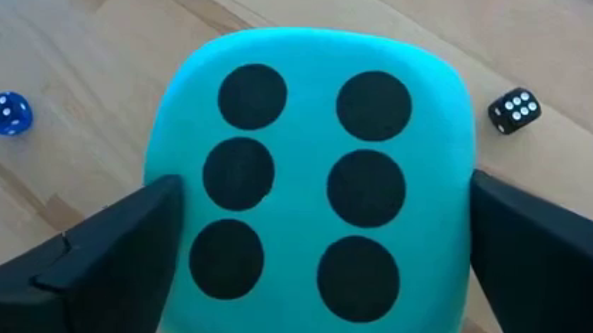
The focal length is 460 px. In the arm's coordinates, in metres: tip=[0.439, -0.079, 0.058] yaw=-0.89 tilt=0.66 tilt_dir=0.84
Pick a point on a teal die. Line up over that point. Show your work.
Teal die: at (317, 194)
Where the gripper would land: (331, 199)
Gap right in the image: about -0.004 m
Gap up in the image: about 0.000 m
Image right, in the arm's axes = (cos(yaw), sin(yaw)) = (cos(-0.89), sin(-0.89)) = (0.629, -0.777)
Image up, in the arm's axes = (-sin(yaw), cos(yaw)) = (0.777, 0.629)
Move = gap right * image right + gap up * image up = -0.004 * (0.629, -0.777) + 0.000 * (0.777, 0.629) = (-0.003, 0.003) m
Goal = tip + move = (0.439, -0.079) + (-0.003, 0.003) = (0.436, -0.076) m
Distance to move = sqrt((-0.003)^2 + 0.003^2) = 0.004 m
Lined up to begin with (within 0.02 m)? 0.004 < 0.02, so yes
